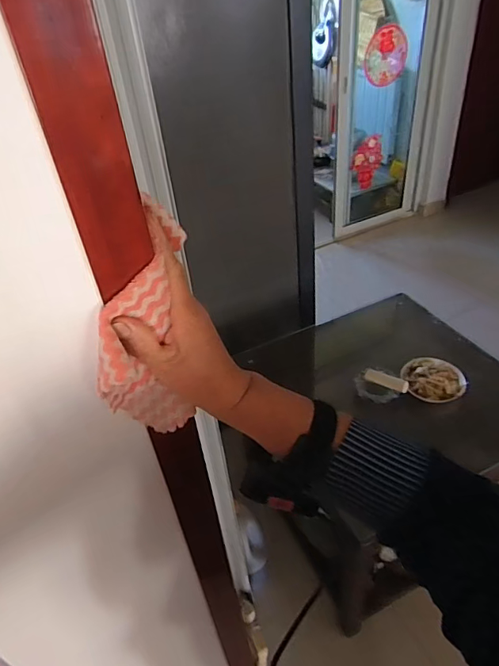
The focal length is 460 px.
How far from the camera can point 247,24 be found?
4.156ft

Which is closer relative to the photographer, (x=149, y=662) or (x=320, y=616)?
(x=149, y=662)

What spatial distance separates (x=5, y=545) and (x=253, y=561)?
43.86 inches

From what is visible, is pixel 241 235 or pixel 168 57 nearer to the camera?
pixel 168 57

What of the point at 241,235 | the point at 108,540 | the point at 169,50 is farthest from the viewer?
the point at 241,235

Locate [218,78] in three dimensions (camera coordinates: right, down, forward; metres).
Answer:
(-0.093, -0.751, 1.372)

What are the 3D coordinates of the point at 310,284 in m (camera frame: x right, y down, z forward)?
(0.234, -0.186, 1.770)

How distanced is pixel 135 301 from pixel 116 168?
0.309 feet

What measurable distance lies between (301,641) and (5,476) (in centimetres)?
134.2

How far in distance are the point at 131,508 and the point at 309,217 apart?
132.4 centimetres

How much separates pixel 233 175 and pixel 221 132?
0.140 m

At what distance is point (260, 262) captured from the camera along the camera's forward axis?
1722mm

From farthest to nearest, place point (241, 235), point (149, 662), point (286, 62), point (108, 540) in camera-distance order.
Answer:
point (241, 235) → point (286, 62) → point (149, 662) → point (108, 540)

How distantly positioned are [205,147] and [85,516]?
1301mm

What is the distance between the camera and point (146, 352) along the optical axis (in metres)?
0.356

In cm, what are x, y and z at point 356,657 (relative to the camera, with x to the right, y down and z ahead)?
(30.8, 93.9, 134.2)

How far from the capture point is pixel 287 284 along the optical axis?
174.7cm

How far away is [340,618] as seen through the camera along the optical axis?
1364 millimetres

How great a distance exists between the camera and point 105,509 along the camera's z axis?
465 millimetres

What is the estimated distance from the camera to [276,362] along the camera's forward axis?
1929 mm

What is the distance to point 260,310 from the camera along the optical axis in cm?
182.4

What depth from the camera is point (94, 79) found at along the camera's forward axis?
26.4 centimetres
